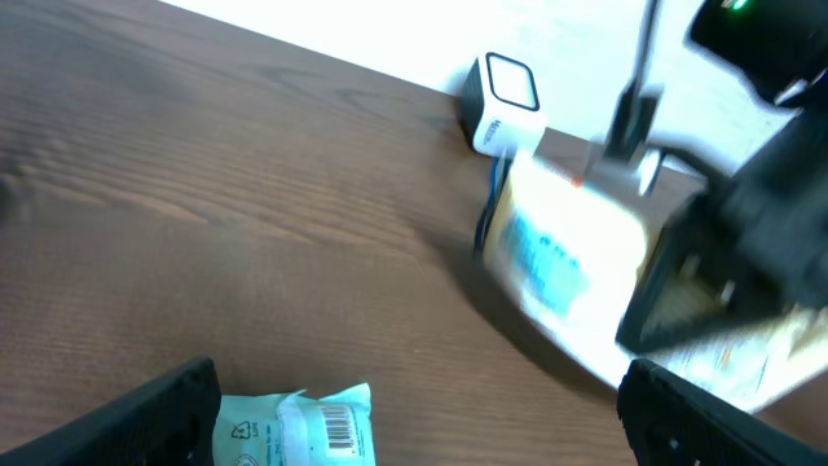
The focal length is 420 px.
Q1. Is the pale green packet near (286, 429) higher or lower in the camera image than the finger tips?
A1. lower

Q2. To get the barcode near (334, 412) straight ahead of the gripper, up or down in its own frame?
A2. down

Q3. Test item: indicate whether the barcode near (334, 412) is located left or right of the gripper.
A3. left

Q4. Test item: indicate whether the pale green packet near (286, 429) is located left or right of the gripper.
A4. left

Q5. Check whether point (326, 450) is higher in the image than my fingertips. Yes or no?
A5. no

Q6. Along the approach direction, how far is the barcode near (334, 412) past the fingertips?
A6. 77 mm

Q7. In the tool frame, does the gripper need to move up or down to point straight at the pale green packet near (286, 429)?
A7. down

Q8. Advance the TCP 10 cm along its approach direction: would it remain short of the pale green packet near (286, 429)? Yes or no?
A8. no

